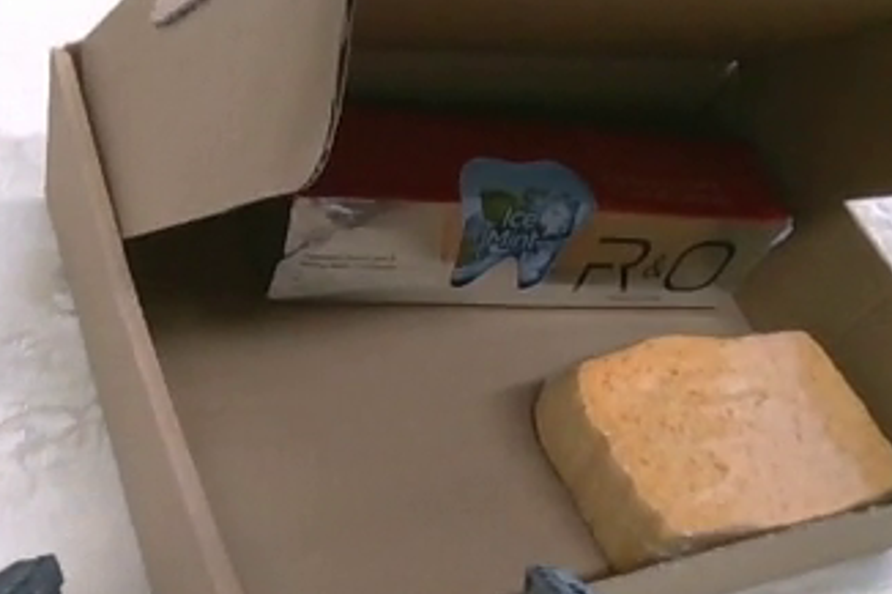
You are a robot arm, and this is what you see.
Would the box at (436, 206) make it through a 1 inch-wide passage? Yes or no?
No.
